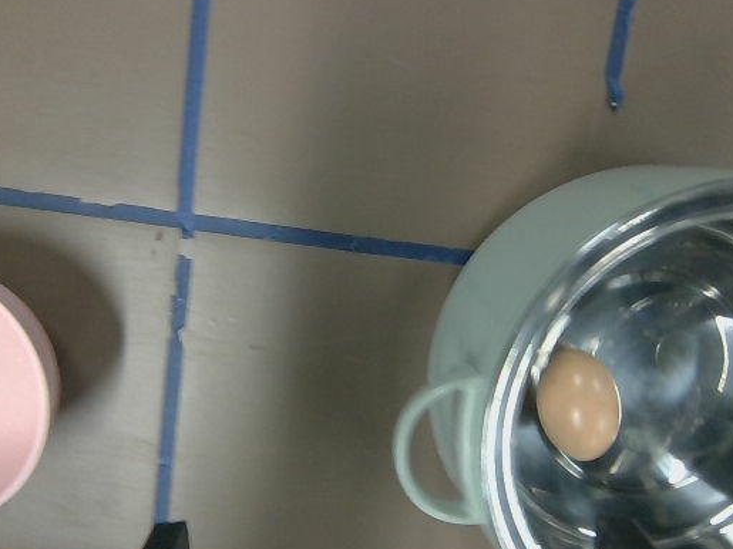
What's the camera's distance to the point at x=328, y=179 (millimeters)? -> That's 403 millimeters.
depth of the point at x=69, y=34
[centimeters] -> The camera is 38.0 centimeters from the point at x=69, y=34.
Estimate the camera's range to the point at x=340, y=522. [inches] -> Around 17.2 inches.
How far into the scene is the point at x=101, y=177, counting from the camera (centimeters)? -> The depth is 39.3 centimeters.
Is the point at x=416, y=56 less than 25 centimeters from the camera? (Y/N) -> N
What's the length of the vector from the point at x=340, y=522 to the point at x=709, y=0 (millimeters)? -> 398 millimeters
